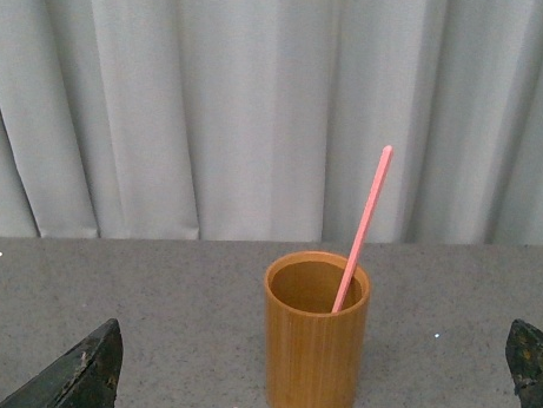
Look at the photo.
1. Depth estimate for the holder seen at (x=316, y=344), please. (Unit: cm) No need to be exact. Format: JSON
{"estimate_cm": 34}
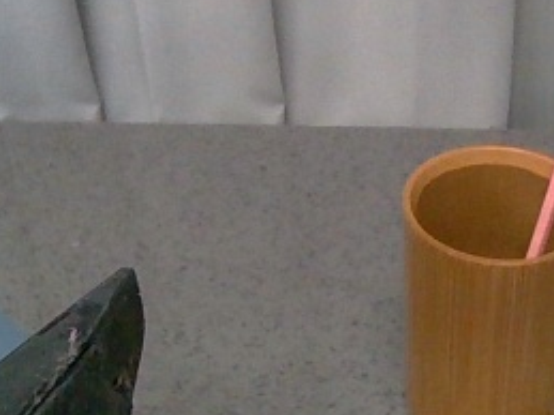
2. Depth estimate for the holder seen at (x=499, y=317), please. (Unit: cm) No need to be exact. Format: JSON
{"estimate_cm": 34}
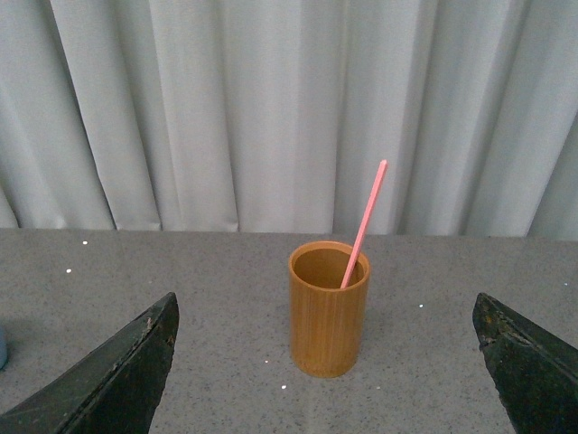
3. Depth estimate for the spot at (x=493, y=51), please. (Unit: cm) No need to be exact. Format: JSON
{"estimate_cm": 50}
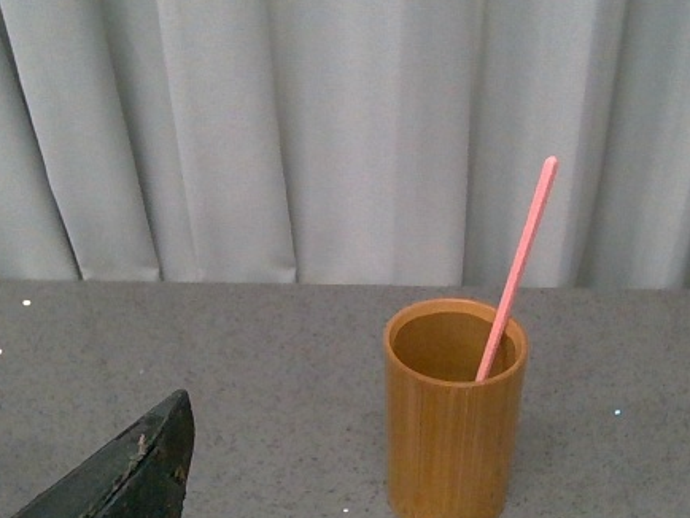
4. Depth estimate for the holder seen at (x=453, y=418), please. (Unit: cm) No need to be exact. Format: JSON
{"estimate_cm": 34}
